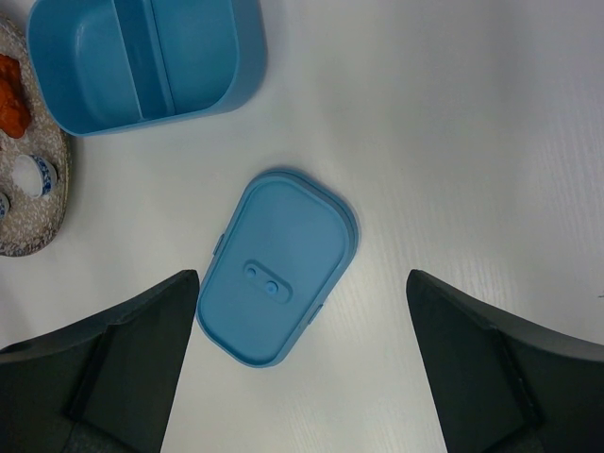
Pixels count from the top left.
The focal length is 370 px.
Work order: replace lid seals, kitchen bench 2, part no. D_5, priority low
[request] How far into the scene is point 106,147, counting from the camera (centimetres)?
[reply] 34.4
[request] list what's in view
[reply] A blue divided container, a blue lid with side clips, part of a speckled round tray holding an orange-red item and small white-and-blue pieces, and two dark gripper fingers.
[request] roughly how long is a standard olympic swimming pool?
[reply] An Olympic swimming pool is 50 metres long.
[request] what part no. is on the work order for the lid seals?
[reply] D_5
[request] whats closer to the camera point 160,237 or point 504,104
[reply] point 504,104
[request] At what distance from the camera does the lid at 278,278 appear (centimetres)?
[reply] 30.6
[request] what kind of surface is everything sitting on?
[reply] A plain, smooth, whitish tabletop.
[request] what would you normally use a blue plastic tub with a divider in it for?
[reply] Storing food in separate portions
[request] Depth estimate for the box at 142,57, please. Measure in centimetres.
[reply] 27.9
